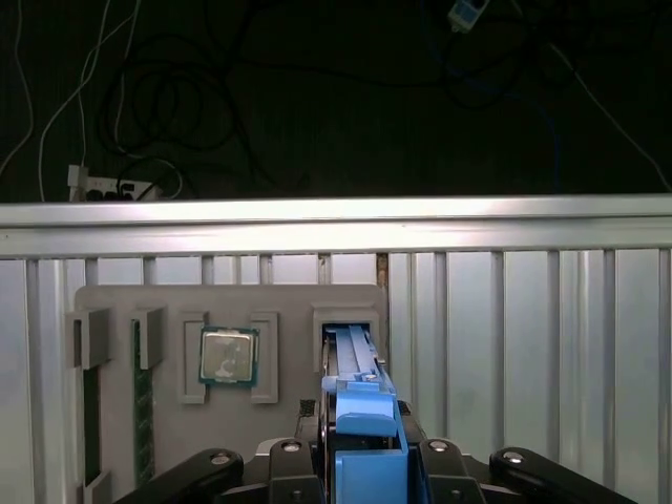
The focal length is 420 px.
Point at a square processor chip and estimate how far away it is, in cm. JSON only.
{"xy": [227, 355], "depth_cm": 26.3}
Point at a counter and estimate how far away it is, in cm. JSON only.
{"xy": [525, 345], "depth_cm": 28.8}
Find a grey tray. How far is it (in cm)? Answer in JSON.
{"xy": [294, 299], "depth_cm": 27.6}
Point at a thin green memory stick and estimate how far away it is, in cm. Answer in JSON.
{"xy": [138, 399], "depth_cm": 25.5}
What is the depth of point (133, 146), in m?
1.094
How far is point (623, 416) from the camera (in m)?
0.291
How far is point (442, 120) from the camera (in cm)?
110.8
